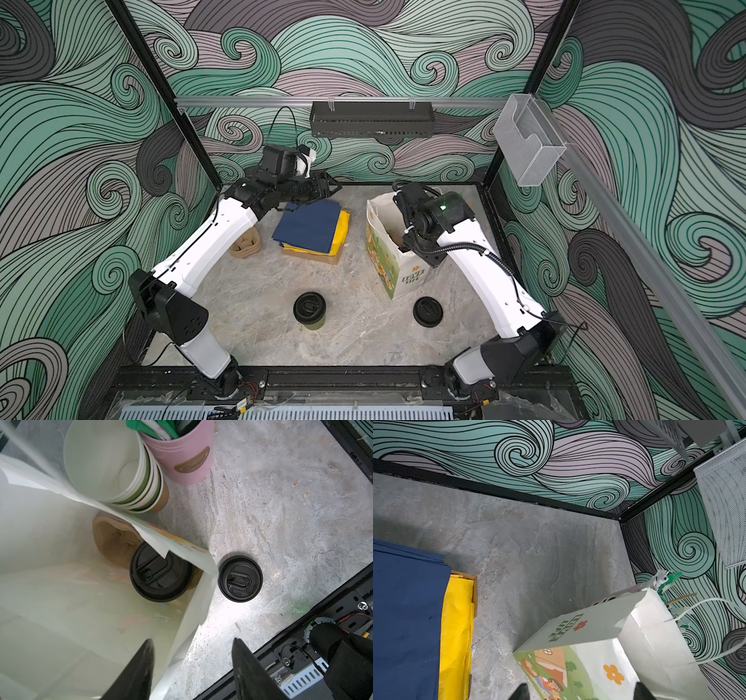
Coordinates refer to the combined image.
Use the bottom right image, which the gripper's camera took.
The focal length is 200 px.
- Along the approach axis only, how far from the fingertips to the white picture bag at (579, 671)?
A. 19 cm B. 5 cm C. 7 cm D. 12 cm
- D
